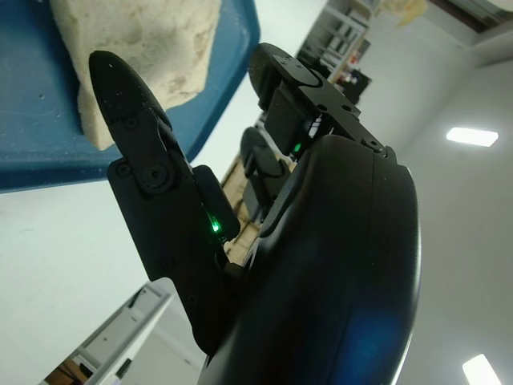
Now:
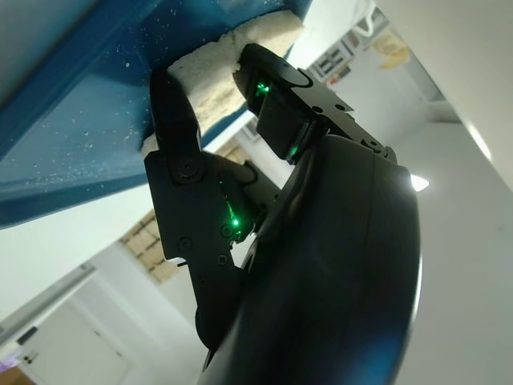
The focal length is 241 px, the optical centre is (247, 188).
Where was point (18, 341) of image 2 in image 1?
[117, 374]
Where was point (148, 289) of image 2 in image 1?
hidden
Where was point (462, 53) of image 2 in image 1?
out of view
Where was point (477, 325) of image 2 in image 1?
out of view
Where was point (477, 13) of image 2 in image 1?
out of view
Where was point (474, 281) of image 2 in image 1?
out of view
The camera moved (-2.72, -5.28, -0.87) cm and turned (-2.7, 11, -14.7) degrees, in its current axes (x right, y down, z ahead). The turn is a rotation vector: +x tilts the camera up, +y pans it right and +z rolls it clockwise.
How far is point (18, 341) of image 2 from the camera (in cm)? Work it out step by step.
Same point in image 1: (117, 374)
Lens distortion: too large to triangulate
Depth ≈ 109.5 cm
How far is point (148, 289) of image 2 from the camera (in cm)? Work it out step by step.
Same point in image 1: hidden, so can't triangulate
Depth ≈ 338.8 cm
